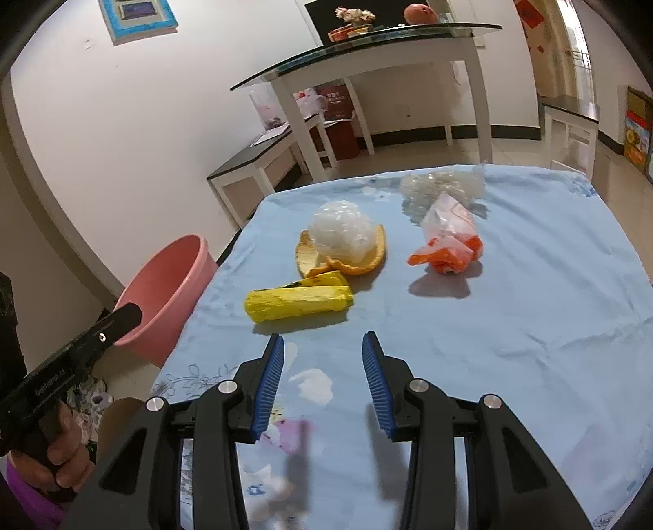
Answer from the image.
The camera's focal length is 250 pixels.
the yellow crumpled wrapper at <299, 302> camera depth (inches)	8.0
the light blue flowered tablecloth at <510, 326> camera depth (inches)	5.6
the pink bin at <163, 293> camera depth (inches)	16.3
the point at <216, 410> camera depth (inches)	2.5
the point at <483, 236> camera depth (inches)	8.2
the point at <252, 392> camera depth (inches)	3.1
